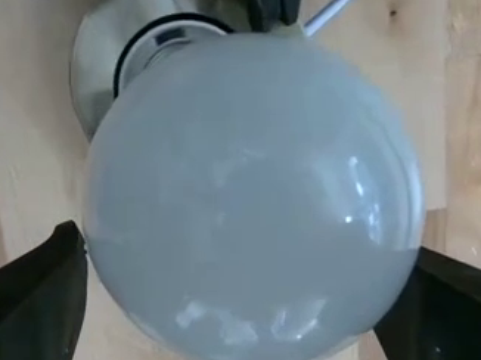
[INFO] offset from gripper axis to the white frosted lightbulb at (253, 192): Right: 0.1 centimetres and up: 2.5 centimetres
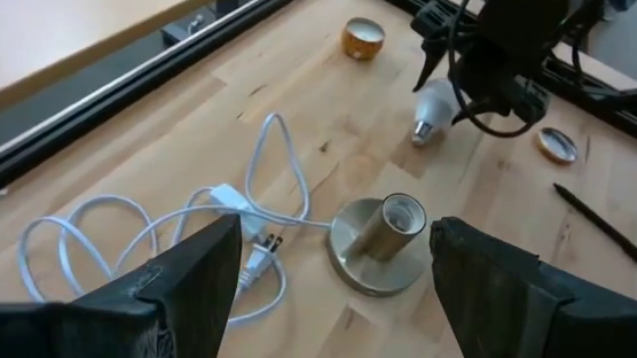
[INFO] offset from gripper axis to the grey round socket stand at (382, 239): Right: 5.7 centimetres and down: 11.3 centimetres
